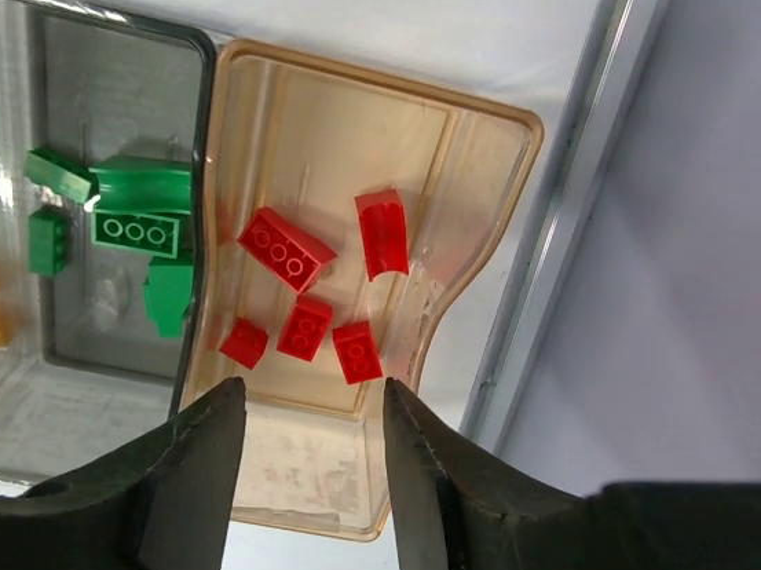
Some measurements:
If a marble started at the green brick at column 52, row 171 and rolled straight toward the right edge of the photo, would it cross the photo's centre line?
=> yes
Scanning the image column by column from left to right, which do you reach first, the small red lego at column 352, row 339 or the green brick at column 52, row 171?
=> the green brick
